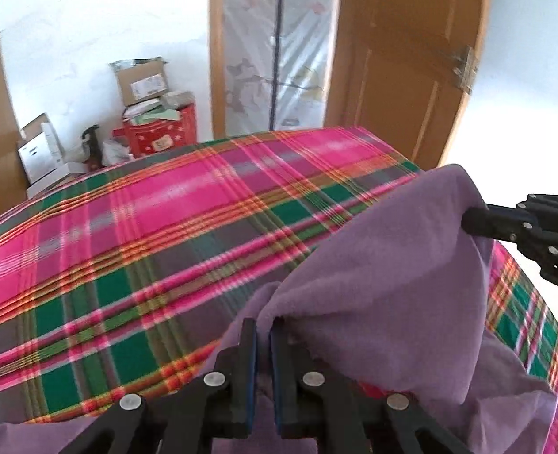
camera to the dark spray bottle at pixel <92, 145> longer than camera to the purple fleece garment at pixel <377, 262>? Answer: Yes.
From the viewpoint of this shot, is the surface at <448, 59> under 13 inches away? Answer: No.
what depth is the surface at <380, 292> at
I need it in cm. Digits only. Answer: 12
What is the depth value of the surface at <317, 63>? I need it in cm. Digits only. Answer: 155
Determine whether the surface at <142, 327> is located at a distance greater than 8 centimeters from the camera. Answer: Yes.
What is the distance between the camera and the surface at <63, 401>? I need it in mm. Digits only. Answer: 127
